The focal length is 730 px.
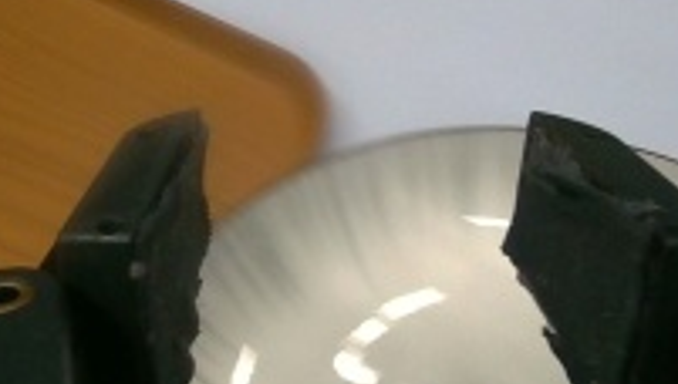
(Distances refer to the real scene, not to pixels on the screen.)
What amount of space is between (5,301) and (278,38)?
0.682 ft

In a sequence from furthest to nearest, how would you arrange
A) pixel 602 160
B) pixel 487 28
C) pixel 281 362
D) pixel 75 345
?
pixel 487 28, pixel 281 362, pixel 602 160, pixel 75 345

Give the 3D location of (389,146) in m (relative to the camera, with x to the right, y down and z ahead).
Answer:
(0.013, -0.012, 0.195)

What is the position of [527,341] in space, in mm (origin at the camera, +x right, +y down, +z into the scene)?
(46, 36, 185)

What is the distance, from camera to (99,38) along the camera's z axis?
10.42 inches

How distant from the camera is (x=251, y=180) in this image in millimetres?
220

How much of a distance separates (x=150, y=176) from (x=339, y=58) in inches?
7.18

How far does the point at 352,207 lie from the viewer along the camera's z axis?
0.19m

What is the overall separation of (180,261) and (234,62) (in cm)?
17.7

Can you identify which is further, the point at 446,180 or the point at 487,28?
the point at 487,28

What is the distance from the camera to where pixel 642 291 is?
0.244ft

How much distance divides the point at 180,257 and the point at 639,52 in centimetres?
22.0

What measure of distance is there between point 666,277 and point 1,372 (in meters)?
0.06

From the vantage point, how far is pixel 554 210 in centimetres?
9.1

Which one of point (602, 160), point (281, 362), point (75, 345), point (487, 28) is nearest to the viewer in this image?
point (75, 345)

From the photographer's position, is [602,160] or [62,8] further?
[62,8]

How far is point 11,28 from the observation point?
0.27 meters

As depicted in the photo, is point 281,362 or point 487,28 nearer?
point 281,362

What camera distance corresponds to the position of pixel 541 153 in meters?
0.10

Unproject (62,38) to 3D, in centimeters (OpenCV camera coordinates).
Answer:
(-10.4, -5.8, 26.5)

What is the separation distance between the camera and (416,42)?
0.26m

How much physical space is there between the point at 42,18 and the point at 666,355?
0.854 ft

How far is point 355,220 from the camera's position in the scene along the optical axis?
19.0 cm
